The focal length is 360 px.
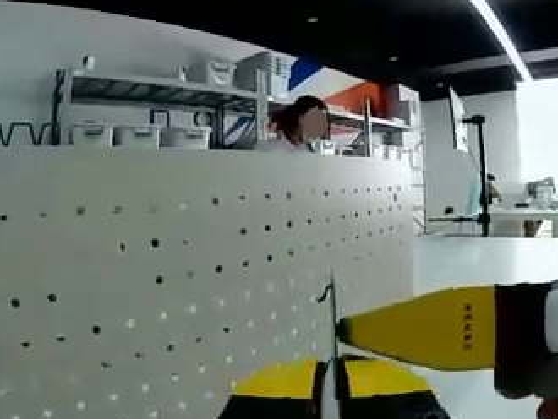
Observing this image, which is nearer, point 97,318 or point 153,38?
point 97,318

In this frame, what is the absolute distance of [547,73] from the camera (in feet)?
13.108

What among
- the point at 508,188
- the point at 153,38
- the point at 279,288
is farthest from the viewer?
the point at 508,188

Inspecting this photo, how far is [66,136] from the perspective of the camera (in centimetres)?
176.8

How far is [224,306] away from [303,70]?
408.5cm

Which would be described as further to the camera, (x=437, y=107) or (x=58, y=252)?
(x=437, y=107)

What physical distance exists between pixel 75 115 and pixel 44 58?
519 millimetres

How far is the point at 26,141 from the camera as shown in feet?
6.724

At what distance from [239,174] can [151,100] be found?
274.1 centimetres

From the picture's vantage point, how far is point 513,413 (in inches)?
14.69

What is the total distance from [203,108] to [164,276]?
3.132 m

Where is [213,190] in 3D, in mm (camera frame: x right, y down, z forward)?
(-49, -14, 264)

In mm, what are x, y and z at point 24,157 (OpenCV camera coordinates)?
(-151, -27, 169)

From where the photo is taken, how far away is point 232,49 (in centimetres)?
318.3

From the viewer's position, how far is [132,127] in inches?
83.74

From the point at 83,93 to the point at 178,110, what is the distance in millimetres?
966

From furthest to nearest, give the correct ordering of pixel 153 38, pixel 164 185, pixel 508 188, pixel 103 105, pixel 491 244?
pixel 508 188 > pixel 153 38 > pixel 103 105 > pixel 491 244 > pixel 164 185

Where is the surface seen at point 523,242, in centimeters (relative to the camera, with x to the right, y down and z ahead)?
(121.0, 18.2, 148.2)

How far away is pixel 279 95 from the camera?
3045mm

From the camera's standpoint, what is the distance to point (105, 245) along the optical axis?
209 mm

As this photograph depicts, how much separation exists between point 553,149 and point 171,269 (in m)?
5.697

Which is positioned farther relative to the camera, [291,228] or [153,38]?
[153,38]

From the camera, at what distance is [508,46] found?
306.8cm
